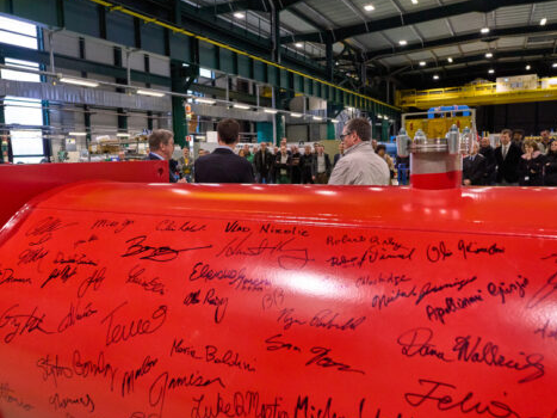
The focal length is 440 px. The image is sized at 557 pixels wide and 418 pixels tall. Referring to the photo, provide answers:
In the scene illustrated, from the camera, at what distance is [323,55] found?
22.2 metres

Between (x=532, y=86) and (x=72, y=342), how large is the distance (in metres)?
26.5

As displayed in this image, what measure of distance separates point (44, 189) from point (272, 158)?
37.8ft

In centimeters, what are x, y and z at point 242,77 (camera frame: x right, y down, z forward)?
(-96, -348, 1155)

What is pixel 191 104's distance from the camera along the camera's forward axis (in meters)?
13.4

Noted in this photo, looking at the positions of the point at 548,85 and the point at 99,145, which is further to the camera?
the point at 548,85

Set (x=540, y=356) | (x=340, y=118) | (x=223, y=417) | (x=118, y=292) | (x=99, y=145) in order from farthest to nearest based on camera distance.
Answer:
(x=340, y=118) > (x=99, y=145) > (x=118, y=292) > (x=223, y=417) > (x=540, y=356)

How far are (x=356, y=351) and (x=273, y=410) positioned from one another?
0.63 feet

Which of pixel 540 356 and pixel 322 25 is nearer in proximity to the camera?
pixel 540 356

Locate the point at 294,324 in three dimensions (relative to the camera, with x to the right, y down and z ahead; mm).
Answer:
(28, 220, 865)

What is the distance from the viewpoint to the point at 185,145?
1072 cm

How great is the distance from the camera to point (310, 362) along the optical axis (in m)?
0.82

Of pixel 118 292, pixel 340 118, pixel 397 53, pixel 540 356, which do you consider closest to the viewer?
pixel 540 356

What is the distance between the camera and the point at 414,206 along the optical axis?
1037 mm

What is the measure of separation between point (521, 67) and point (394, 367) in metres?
34.9

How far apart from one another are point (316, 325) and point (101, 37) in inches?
326

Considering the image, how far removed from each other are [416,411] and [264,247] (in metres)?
0.44

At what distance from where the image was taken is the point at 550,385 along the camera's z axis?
0.67 m

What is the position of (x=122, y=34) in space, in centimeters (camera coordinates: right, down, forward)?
(-294, -328, 810)

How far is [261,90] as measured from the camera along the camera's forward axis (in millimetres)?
18110

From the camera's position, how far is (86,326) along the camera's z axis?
107 cm

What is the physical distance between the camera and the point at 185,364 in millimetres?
934
